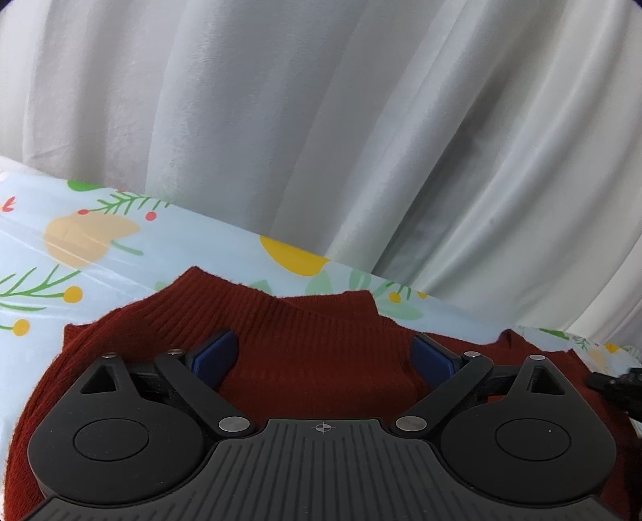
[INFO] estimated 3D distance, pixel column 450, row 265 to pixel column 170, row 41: 0.357 m
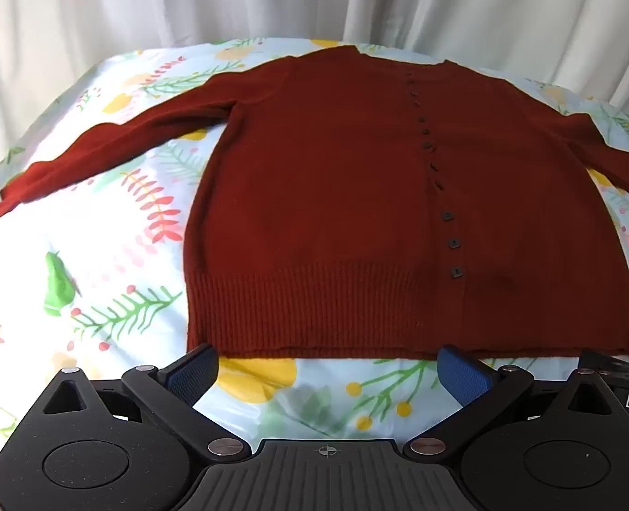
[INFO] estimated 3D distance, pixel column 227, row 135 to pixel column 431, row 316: 0.296 m
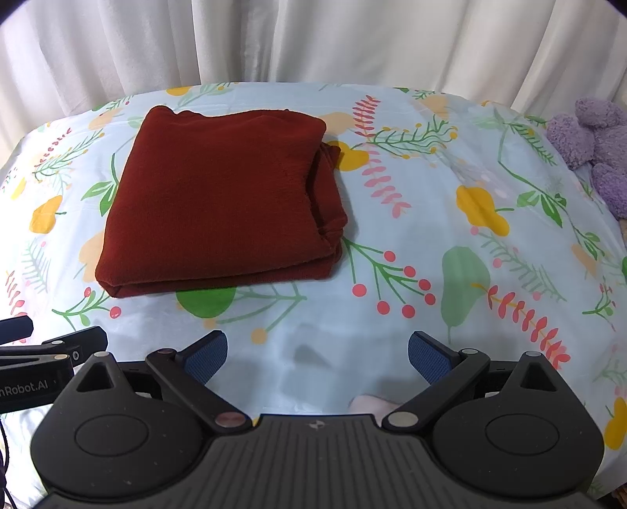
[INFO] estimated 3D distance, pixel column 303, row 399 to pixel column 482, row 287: 0.189 m
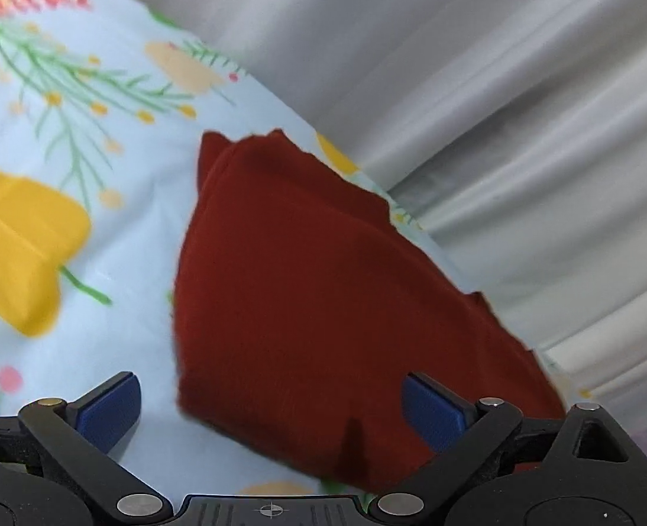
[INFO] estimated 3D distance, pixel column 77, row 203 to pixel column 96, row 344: 0.071 m
